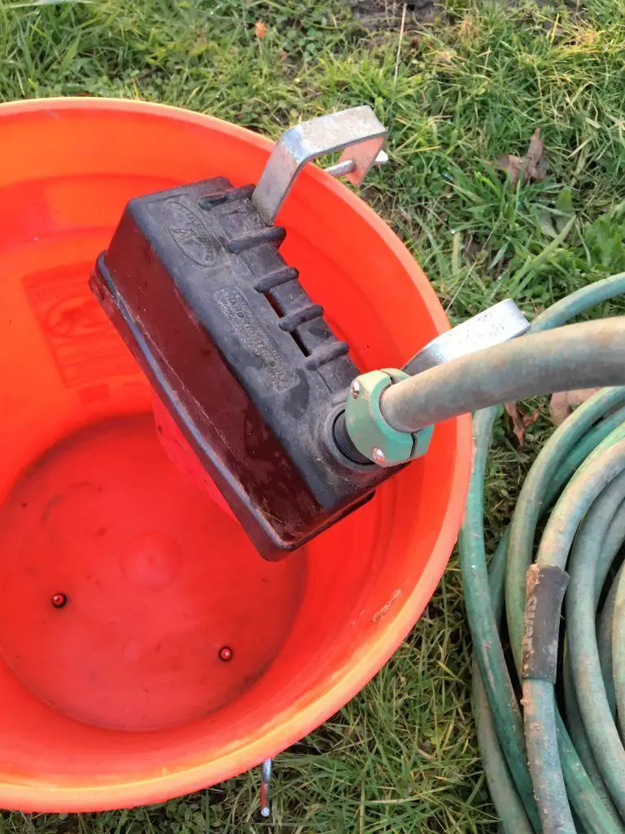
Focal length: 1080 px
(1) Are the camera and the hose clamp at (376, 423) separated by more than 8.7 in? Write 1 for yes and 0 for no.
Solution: 1
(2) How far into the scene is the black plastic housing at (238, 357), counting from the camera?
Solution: 25.4 in
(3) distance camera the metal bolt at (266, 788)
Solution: 30.3 in
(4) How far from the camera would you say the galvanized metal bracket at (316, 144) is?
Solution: 25.0 in
